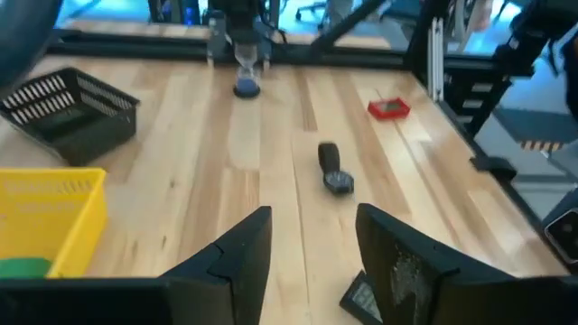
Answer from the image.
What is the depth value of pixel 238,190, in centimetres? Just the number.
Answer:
34.5
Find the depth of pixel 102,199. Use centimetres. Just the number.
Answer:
27.3
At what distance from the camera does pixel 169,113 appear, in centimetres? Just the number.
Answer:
44.0
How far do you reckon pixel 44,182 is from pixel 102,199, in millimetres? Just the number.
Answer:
56
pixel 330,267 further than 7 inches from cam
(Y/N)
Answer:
Y.
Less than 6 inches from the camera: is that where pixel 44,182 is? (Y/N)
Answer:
N.
